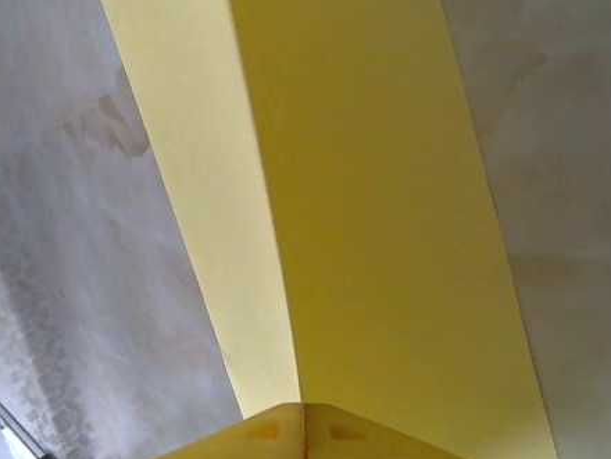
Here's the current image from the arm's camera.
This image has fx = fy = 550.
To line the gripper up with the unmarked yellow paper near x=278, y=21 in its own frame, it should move 0.4 cm left and 6.3 cm up.
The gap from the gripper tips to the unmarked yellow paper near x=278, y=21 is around 6.9 cm.
